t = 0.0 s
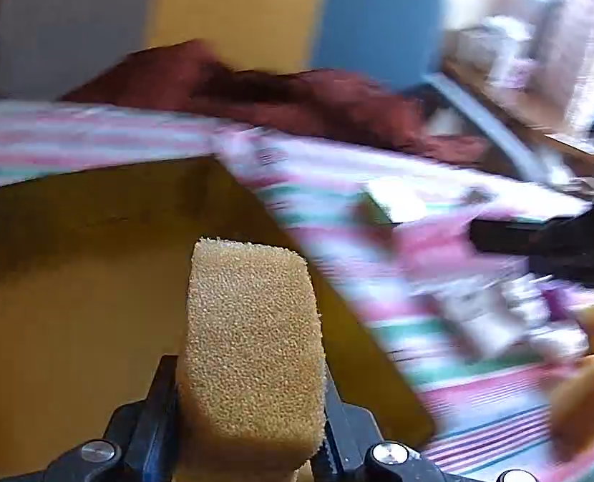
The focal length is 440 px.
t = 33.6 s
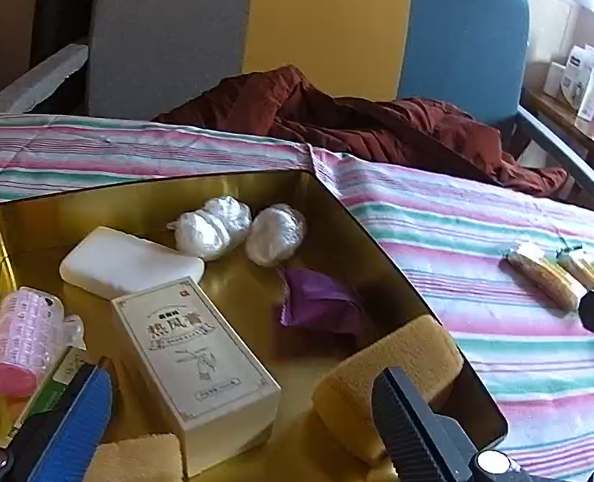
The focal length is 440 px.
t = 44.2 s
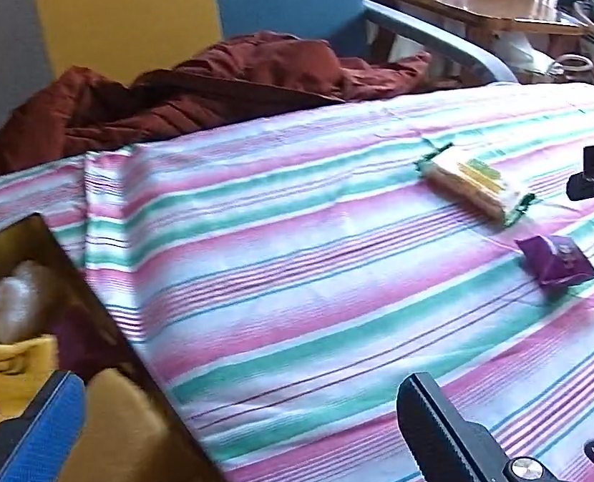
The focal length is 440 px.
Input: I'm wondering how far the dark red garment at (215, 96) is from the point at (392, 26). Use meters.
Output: 0.592 m
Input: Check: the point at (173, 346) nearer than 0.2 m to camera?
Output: nope
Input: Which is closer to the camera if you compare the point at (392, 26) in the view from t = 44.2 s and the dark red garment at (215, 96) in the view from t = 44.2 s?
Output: the dark red garment at (215, 96) in the view from t = 44.2 s
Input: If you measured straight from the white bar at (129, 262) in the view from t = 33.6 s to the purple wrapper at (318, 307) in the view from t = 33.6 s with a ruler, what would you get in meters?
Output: 0.141 m
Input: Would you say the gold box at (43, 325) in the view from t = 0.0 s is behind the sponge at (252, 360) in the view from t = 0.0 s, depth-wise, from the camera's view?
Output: yep
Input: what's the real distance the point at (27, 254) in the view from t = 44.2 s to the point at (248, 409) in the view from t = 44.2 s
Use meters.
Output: 0.206 m
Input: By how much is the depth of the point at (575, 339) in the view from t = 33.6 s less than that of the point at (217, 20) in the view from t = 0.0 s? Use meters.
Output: 0.526 m
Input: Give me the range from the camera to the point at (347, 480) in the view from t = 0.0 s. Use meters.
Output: 0.075 m
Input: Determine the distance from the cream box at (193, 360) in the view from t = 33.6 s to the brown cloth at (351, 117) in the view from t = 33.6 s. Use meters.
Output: 0.554 m
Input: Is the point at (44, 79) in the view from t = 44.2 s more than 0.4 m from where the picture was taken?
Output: yep
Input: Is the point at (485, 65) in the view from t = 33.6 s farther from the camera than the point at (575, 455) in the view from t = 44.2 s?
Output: yep
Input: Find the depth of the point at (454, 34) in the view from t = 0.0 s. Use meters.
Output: 1.399 m
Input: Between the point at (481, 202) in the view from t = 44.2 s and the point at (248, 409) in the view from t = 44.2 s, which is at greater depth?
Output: the point at (481, 202) in the view from t = 44.2 s
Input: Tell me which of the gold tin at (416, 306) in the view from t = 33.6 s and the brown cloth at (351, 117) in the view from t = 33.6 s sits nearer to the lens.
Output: the gold tin
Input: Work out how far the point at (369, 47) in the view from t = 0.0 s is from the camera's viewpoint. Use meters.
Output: 1.026 m
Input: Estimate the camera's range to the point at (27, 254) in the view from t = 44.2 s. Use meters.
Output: 0.290 m
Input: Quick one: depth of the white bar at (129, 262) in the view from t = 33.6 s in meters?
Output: 0.307 m
